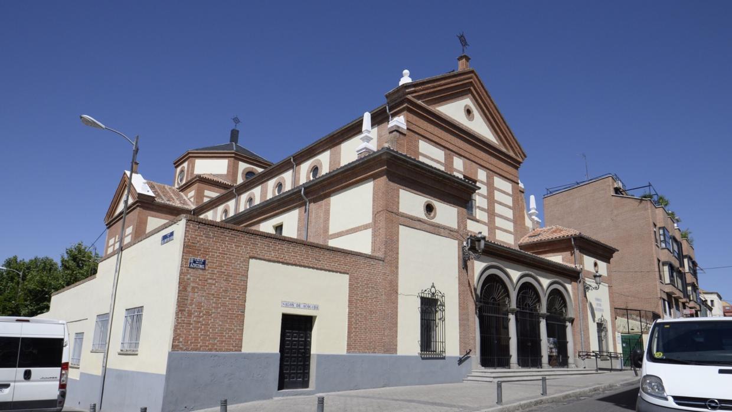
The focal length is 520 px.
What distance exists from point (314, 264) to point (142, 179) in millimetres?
25158

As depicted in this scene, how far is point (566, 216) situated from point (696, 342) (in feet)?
124

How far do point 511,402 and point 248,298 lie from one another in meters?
6.53

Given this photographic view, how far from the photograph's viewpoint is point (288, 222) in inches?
838

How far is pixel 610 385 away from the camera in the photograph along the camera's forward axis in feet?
53.9

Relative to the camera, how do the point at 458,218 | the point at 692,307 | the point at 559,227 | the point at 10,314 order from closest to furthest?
the point at 458,218 < the point at 559,227 < the point at 10,314 < the point at 692,307

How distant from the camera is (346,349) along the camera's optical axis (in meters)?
14.5

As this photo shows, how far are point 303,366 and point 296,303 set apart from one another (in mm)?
1742

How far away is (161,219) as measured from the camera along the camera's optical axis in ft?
111

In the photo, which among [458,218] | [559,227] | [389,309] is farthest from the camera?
[559,227]

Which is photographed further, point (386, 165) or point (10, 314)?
point (10, 314)

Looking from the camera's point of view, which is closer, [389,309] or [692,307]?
[389,309]

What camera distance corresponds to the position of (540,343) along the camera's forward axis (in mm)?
22125

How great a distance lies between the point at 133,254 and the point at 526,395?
1118 centimetres

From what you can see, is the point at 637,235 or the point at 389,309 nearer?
the point at 389,309

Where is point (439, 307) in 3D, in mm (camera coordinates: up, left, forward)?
(-3397, -2466, 17359)

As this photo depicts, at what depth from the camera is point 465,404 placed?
1129 cm

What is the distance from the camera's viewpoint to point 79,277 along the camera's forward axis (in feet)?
120

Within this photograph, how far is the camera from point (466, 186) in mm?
19141

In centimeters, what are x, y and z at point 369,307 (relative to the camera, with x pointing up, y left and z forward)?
(-301, -10, 1531)

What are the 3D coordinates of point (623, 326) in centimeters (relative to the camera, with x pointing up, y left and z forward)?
(-711, -1513, 3045)

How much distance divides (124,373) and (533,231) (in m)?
21.4

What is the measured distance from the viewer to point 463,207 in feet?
63.7
